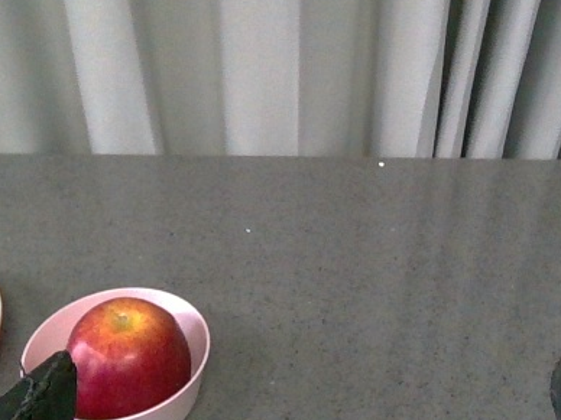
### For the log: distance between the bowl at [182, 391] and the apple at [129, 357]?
Approx. 40 mm

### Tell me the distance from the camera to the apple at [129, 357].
Approx. 329 mm

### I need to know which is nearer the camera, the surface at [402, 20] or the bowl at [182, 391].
The bowl at [182, 391]

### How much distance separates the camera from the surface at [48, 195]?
Approx. 630 mm

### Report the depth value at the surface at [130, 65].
Approx. 662 mm

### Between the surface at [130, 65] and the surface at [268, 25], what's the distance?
Approx. 164 mm

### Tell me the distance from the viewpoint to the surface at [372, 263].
Approx. 526 mm

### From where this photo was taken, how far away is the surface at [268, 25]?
Approx. 630 mm

